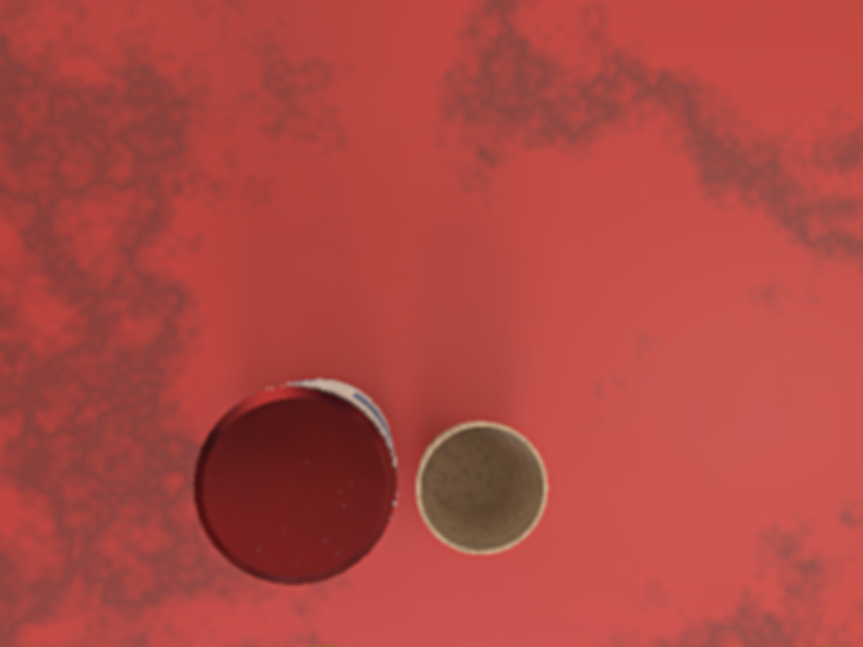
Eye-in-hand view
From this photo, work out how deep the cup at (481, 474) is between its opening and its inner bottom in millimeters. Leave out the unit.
59
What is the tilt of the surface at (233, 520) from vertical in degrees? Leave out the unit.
90
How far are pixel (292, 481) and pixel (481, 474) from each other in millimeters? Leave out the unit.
139
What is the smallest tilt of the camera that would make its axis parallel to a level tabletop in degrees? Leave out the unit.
86
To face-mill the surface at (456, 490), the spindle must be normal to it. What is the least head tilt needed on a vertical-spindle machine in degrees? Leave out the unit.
0
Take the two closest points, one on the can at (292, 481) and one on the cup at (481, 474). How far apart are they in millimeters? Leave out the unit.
9
